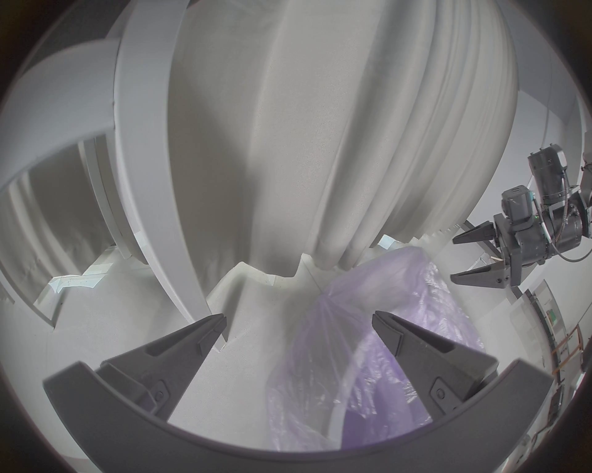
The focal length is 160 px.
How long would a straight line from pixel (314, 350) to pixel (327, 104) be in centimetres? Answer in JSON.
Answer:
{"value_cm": 43.7}
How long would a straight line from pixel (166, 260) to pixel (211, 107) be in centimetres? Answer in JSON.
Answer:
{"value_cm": 17.6}
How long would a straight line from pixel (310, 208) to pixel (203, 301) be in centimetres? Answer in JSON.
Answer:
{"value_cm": 21.6}
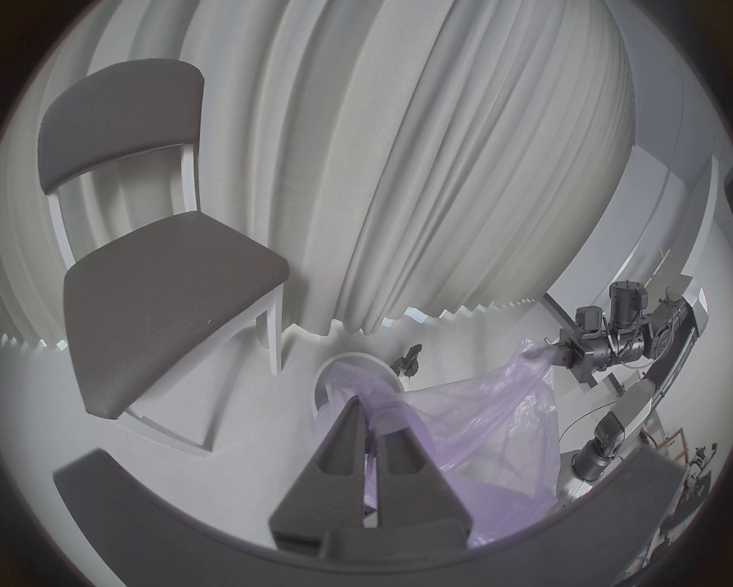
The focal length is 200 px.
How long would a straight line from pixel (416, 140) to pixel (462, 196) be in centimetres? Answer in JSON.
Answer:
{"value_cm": 27.2}
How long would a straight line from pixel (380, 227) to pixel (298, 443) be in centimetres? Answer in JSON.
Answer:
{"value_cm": 67.2}
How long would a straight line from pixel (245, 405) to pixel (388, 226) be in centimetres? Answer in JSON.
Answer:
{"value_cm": 67.7}
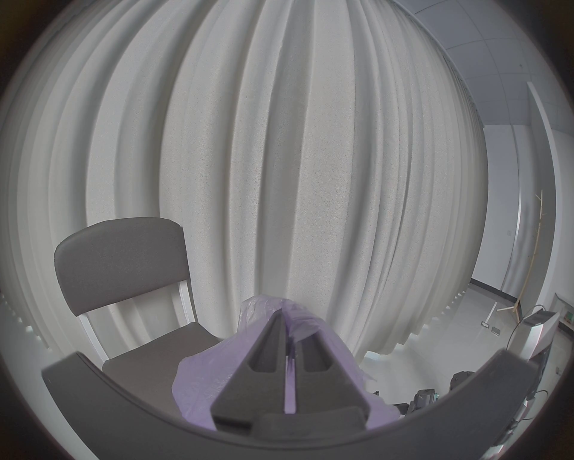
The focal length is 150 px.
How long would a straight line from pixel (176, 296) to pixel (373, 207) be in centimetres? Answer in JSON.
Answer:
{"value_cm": 70.4}
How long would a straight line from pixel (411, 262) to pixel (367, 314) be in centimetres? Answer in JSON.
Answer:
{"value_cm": 37.4}
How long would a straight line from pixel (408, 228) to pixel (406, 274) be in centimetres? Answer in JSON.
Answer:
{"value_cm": 26.6}
